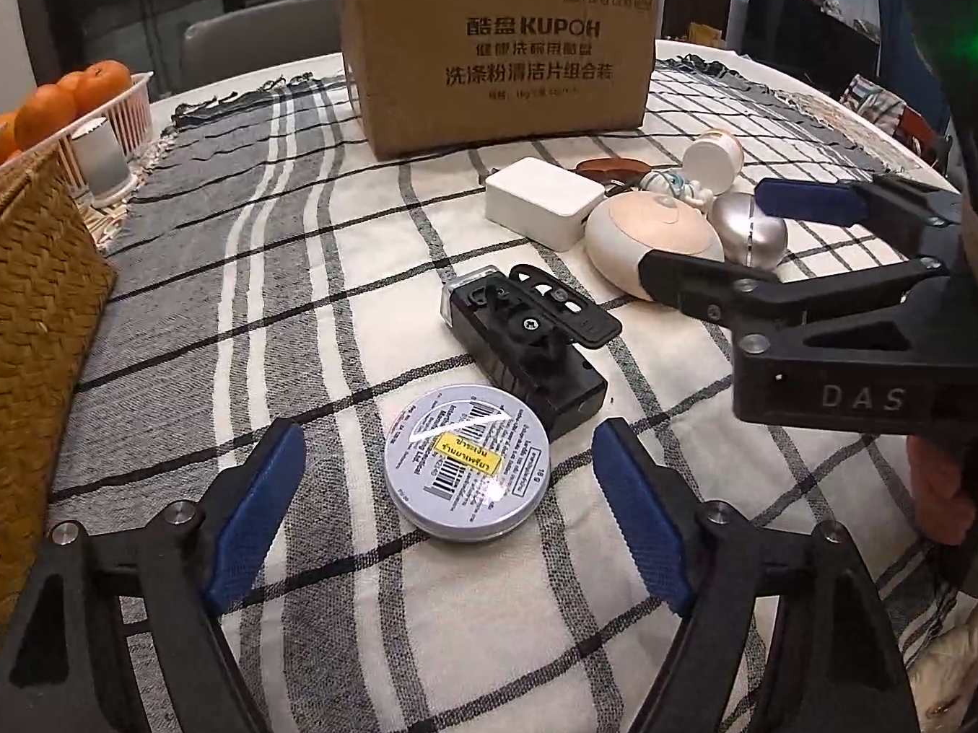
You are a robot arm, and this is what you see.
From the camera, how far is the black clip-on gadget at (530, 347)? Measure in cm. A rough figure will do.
14 centimeters
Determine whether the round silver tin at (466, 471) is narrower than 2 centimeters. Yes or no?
no
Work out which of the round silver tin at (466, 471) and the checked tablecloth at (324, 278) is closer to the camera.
the round silver tin
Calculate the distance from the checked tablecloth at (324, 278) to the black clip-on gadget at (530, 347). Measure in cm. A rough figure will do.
11 centimeters
